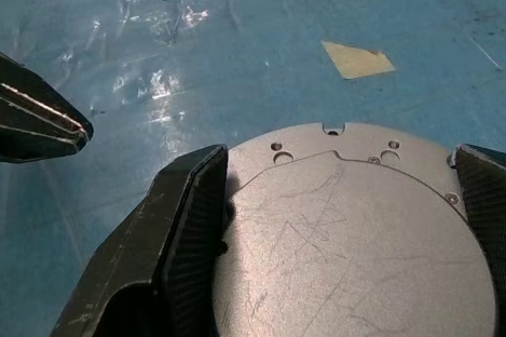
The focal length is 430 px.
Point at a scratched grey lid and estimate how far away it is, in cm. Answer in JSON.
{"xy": [352, 273], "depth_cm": 8.1}
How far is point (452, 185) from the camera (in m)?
0.101
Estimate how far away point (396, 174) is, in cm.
9.7
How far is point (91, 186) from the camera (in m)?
0.151
